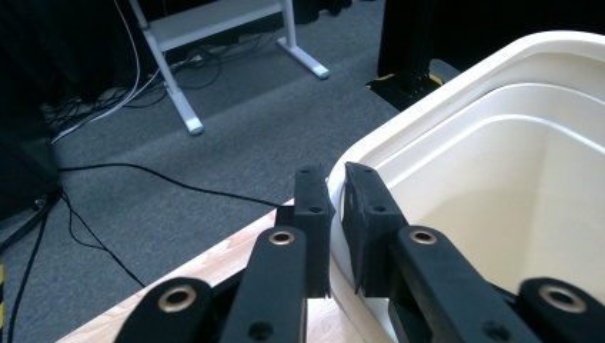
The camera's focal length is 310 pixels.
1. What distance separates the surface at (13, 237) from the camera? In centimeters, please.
~118.3 cm
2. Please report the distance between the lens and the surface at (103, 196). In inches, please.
~51.3 in
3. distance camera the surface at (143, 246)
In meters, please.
~1.147 m
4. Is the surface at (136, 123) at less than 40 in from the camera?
No
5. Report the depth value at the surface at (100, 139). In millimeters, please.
~1526 mm
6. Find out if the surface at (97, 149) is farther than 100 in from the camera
No
